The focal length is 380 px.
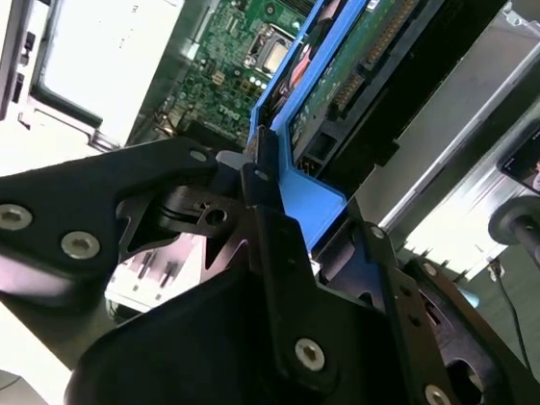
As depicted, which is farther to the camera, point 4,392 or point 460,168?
point 4,392

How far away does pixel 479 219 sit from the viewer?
1.778 ft

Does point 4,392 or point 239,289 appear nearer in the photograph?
point 239,289

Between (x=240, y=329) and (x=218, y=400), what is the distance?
1.4 centimetres

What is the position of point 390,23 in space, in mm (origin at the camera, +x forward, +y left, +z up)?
(111, -36, 53)

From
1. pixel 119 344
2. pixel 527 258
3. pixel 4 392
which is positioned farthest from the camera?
pixel 4 392

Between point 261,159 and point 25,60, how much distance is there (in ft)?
0.81

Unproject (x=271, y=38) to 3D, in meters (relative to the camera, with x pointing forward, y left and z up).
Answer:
(0.404, -0.002, 0.175)

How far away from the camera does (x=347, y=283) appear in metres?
0.12

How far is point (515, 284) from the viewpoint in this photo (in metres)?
1.69

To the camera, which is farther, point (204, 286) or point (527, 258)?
point (527, 258)

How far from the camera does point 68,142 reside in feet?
1.02

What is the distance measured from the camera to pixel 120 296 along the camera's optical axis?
639mm

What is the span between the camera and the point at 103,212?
75mm

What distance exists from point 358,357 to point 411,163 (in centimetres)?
32.3

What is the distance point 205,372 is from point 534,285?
2.04 metres

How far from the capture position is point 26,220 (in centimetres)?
6.6

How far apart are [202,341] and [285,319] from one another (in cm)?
1.5

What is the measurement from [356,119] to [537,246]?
0.49m

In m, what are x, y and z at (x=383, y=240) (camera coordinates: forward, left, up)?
(0.124, -0.037, -0.012)

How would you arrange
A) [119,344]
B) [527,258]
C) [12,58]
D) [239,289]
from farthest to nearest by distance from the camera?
[527,258] > [12,58] > [239,289] > [119,344]

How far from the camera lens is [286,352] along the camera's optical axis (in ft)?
0.21

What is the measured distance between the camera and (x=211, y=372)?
62 mm
